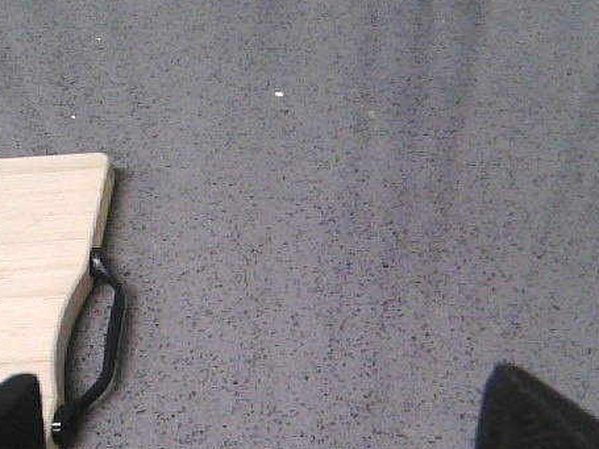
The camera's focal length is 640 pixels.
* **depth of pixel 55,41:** 55 cm
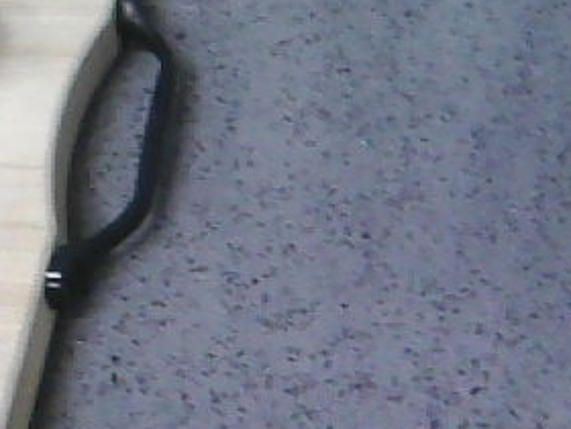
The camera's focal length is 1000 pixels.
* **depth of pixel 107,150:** 30 cm
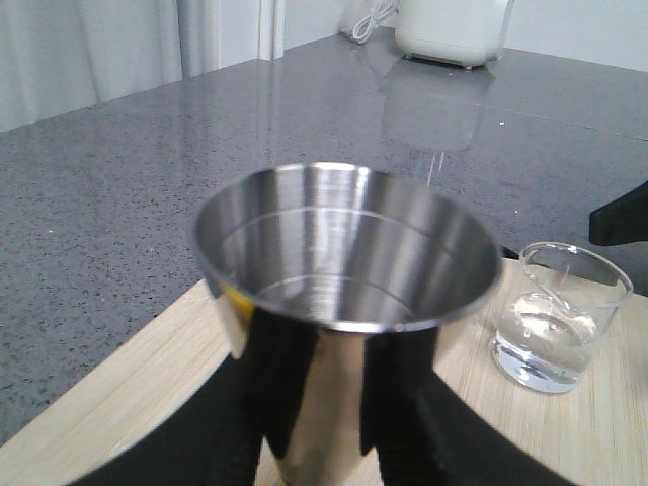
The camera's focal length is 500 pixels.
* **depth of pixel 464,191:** 49 cm
